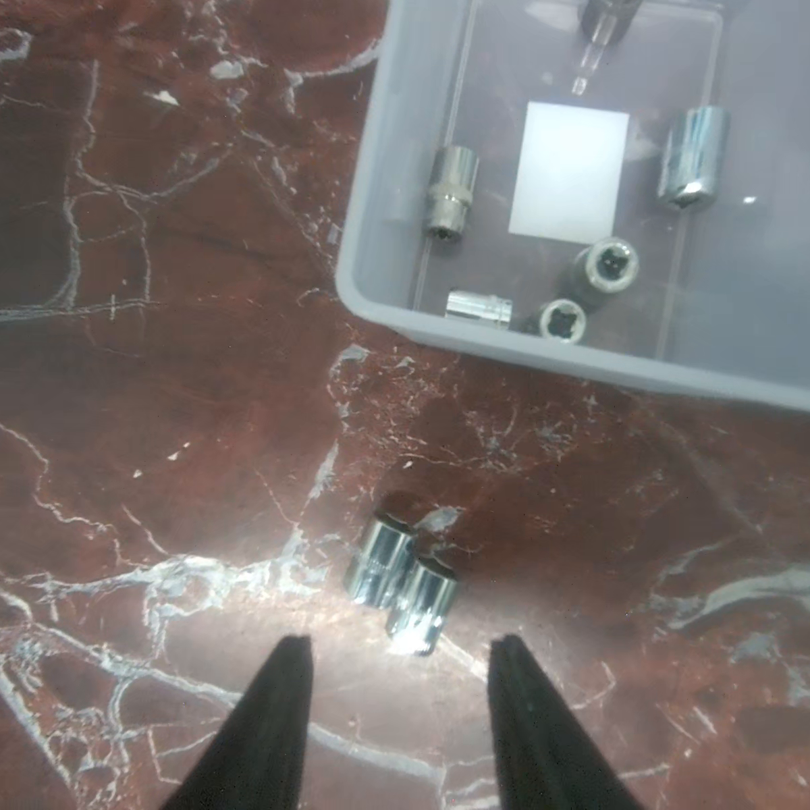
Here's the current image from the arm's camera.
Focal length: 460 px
In this camera frame, is the shiny socket at (699, 136) above or below where the gripper is pointing, i.e. should it move up or down? -> Up
how far do the fingers have to go forward to get to the shiny socket at (699, 136)
Round it. -> 10 centimetres
Sideways, where's the shiny socket at (699, 136) compared to the fingertips? Round it. -> 9 centimetres to the right
